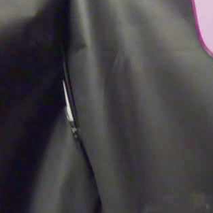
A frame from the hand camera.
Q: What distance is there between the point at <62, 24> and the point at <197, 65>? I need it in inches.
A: 10.7in
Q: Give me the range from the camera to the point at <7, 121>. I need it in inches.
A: 13.4in
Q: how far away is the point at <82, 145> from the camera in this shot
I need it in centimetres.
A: 43.0cm
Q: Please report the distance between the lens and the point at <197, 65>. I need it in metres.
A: 0.357m
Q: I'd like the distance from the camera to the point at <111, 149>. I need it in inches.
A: 16.3in
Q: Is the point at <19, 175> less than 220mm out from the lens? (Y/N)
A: N
